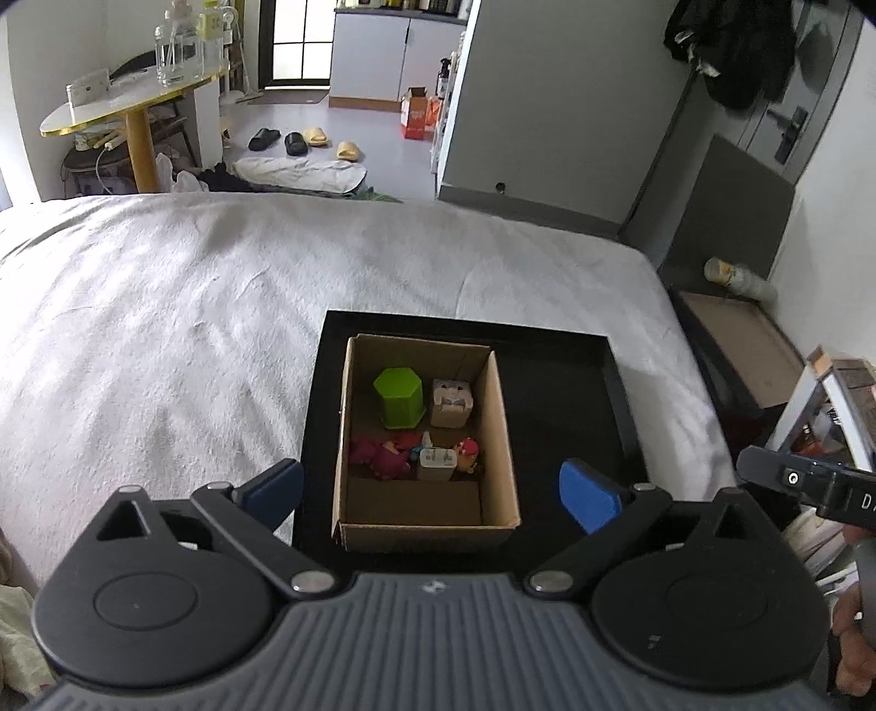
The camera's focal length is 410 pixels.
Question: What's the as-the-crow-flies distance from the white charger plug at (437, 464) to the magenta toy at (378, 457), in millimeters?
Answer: roughly 62 millimeters

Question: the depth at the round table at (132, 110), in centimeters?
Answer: roughly 57.3 centimeters

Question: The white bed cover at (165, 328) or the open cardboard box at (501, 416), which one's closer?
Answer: the open cardboard box

